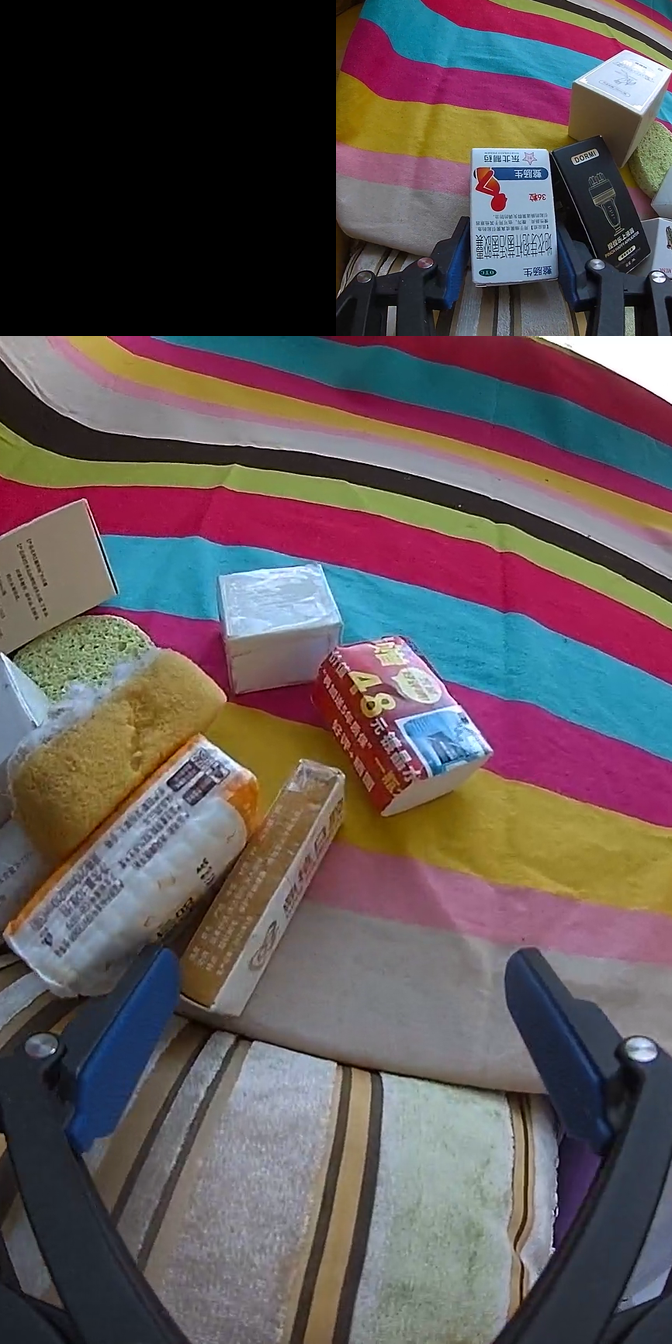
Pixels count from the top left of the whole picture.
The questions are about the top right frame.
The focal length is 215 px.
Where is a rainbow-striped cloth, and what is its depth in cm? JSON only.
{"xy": [444, 64], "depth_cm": 16.8}
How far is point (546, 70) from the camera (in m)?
0.186
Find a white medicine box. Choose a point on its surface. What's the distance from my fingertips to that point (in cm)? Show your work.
Where the fingertips would meet: pixel (509, 222), depth: about 13.1 cm
White medicine box: pixel (512, 214), depth: about 9.5 cm
Ahead = object depth - fingertip depth = 9.5 - 13.1 = -3.6 cm
Right of the fingertips: about 0.1 cm
Down from the fingertips: about -1.3 cm
Total distance = sqrt(ahead^2 + right^2 + down^2) = sqrt((-3.6)^2 + 0.1^2 + (-1.3)^2) = 3.8 cm
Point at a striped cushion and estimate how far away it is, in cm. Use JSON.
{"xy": [513, 326], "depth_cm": 9.0}
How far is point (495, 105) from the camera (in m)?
0.162
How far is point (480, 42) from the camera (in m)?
0.185
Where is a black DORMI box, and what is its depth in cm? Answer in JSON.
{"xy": [600, 204], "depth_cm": 10.7}
